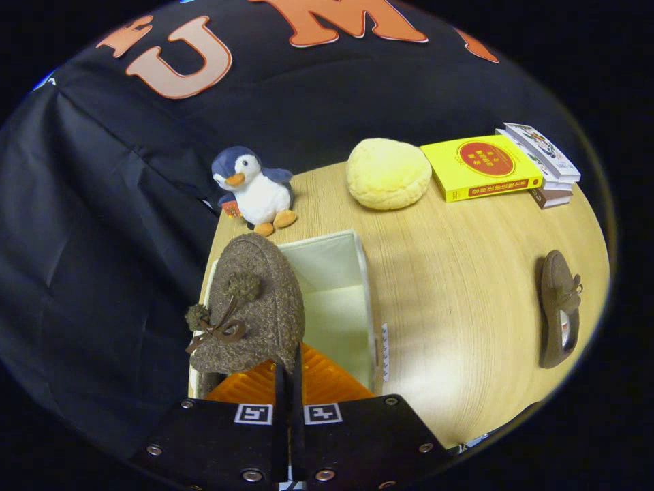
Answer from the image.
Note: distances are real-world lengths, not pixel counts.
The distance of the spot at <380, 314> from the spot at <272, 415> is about 31 centimeters.
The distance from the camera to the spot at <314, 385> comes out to 9 centimeters.
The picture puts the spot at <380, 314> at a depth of 34 centimeters.
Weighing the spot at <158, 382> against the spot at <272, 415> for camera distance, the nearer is the spot at <272, 415>.
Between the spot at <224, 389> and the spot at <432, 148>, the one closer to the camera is the spot at <224, 389>.
